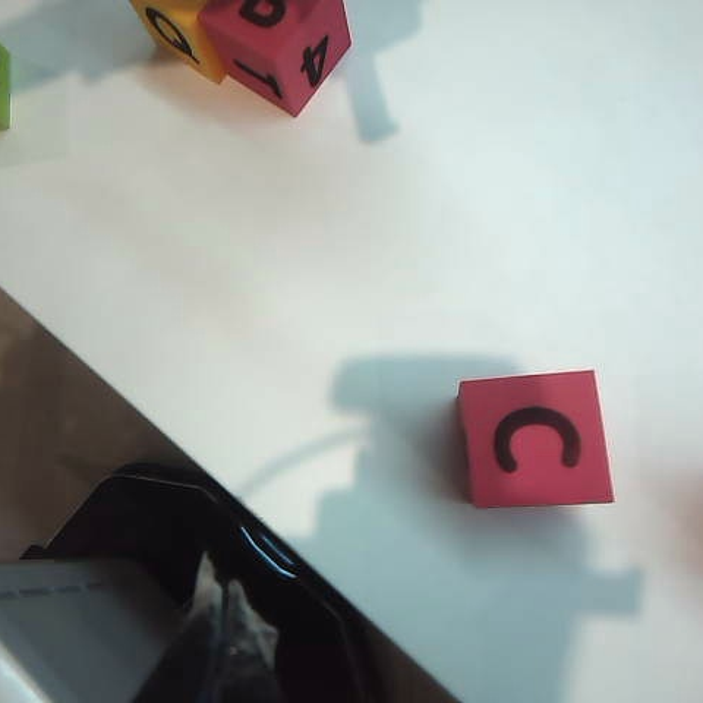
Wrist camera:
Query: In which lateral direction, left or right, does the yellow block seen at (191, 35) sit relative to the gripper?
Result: Left
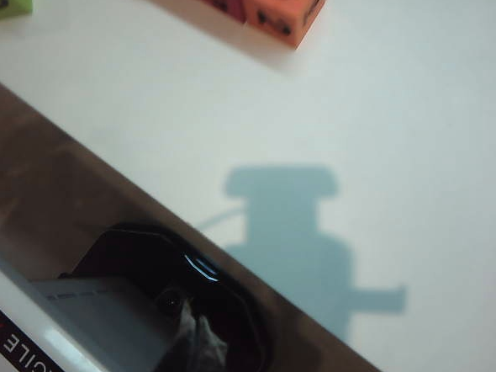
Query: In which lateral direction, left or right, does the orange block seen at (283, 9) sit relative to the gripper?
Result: Right
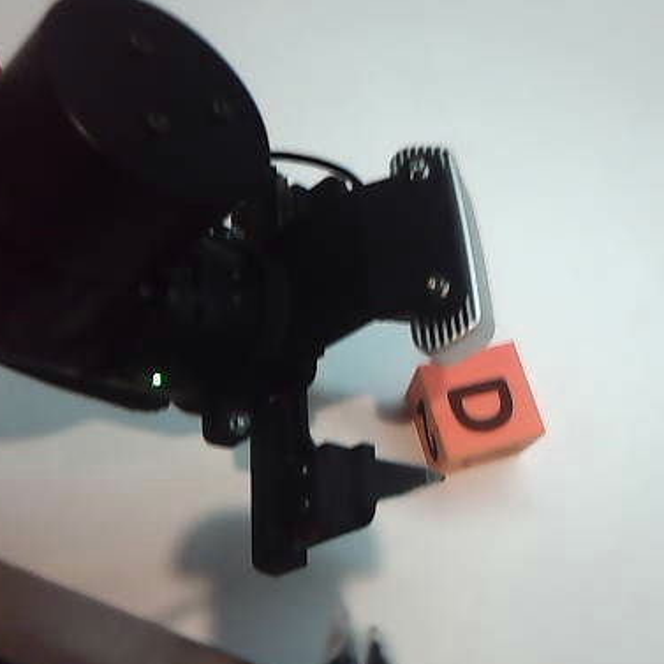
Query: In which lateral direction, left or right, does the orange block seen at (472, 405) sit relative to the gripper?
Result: Right
